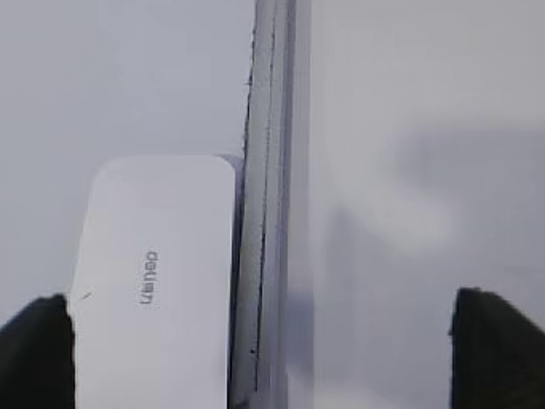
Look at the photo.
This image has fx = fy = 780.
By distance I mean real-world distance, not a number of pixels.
Operator: How far does point [525, 51] sit from point [43, 341]?
Robot: Approximately 363 millimetres.
Operator: How far is point [264, 2] from me, looking through this camera?
Robot: About 431 millimetres.
Operator: Say the depth of point [151, 189].
Robot: 331 millimetres.
Operator: What's the distance between point [362, 270] and point [151, 189]?
Robot: ~98 millimetres
Operator: Check whether the distance from the camera to point [525, 51] is below 300 millimetres.
Robot: No.
